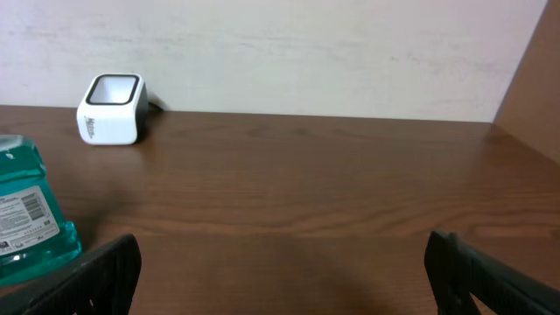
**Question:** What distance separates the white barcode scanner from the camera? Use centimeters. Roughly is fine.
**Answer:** 44 cm

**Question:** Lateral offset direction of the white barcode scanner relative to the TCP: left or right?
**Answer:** Left

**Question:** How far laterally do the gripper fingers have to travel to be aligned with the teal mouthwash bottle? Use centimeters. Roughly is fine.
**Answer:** 21 cm left

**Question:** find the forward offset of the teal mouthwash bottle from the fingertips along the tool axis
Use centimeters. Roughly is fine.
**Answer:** 12 cm

